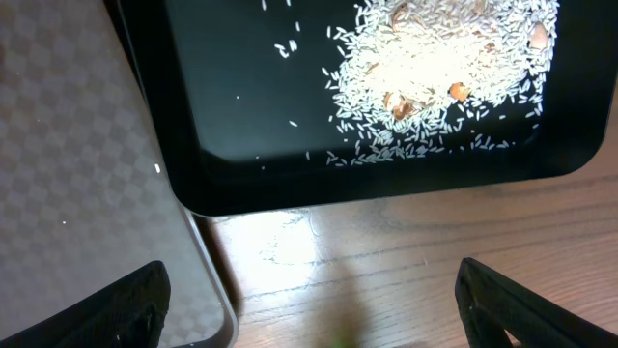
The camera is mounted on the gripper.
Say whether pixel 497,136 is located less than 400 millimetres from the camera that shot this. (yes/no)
Yes.
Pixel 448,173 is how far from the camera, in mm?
218 millimetres.
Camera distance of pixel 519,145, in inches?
9.1 inches.
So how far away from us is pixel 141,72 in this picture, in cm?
17.4 centimetres.
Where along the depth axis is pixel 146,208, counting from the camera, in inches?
9.6 inches.
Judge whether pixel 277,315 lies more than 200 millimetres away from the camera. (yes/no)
Yes.
